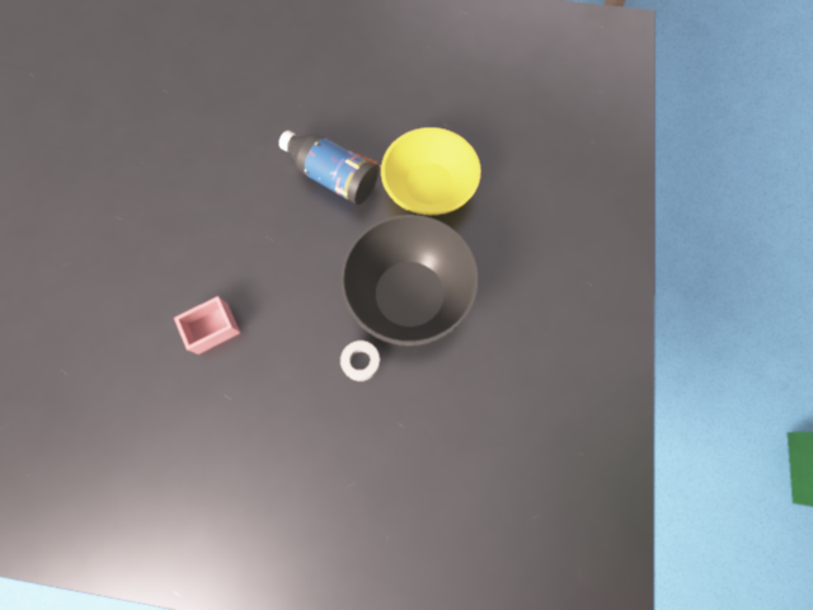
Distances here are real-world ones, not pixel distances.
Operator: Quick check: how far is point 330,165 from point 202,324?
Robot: 31.7 cm
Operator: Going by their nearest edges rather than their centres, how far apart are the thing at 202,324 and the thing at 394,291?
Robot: 17.7 cm
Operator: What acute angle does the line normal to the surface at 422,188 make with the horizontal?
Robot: 90°
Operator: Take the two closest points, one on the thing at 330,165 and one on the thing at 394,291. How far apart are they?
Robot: 7.7 cm
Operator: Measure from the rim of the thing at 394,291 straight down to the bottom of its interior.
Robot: 7.7 cm
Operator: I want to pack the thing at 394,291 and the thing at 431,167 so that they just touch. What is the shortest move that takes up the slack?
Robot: 2.7 cm
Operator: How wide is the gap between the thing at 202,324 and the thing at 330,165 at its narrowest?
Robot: 24.2 cm
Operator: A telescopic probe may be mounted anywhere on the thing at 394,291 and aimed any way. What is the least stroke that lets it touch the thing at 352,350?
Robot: 2.3 cm
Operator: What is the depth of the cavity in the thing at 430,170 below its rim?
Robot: 4.0 cm
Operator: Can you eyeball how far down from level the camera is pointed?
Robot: 74°
